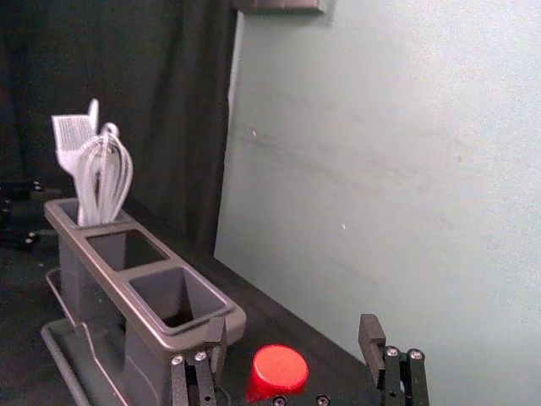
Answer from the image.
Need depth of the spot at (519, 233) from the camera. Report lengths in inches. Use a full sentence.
The spot at (519, 233) sits 22 inches from the camera.

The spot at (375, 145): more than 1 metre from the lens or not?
No.

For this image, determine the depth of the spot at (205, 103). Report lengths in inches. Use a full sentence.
The spot at (205, 103) is at a depth of 36 inches.

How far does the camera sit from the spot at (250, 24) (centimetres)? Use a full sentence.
In this image, the depth of the spot at (250, 24) is roughly 87 centimetres.

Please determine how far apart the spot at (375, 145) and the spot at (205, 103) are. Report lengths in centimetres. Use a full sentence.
The actual distance between the spot at (375, 145) and the spot at (205, 103) is close to 49 centimetres.

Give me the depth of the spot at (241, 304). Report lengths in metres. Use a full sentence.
The estimated depth of the spot at (241, 304) from the camera is 0.49 metres.

